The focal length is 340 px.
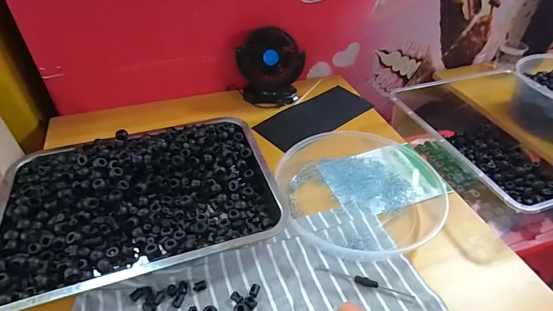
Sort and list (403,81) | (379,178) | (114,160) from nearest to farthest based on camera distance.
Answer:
(114,160) < (379,178) < (403,81)

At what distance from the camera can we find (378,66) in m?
0.823

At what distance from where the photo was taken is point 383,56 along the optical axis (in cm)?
80.7

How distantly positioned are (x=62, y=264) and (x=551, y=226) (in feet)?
2.315

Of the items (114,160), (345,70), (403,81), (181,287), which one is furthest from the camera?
(403,81)

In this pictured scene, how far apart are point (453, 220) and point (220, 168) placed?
0.333 m

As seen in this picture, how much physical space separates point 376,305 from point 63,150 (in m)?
0.480

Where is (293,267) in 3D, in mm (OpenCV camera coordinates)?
(20, 136, 418)

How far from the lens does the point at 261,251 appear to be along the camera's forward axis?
43.4 cm

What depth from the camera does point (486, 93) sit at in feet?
2.733

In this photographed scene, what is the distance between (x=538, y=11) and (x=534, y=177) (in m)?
0.498

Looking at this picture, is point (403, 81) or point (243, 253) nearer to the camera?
point (243, 253)

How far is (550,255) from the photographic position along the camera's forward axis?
57.4cm

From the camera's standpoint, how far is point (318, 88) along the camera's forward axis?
28.76 inches

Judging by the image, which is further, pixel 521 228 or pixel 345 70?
pixel 345 70

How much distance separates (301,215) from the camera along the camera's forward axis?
1.577 ft

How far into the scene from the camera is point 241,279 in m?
0.406

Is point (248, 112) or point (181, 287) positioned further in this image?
point (248, 112)

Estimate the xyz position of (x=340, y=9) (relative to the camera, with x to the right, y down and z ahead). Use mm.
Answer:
(128, -291, 689)

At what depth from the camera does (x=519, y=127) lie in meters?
0.713

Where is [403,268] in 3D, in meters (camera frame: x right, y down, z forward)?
(0.155, 0.139, 0.423)

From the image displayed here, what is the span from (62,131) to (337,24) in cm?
55.9

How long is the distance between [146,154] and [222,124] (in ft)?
0.445
